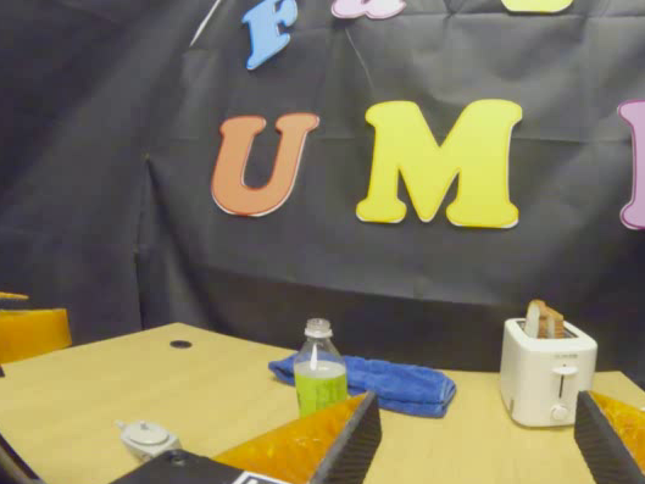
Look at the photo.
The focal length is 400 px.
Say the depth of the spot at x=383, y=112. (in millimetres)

roughly 888 millimetres

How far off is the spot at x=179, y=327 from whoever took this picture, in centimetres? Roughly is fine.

roughly 110 centimetres

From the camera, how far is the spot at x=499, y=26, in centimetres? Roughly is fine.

roughly 76 centimetres

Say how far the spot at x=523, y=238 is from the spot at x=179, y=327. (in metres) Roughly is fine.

roughly 0.97 metres

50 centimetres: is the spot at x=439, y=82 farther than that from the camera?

yep

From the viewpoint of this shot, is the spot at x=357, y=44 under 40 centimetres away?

nope

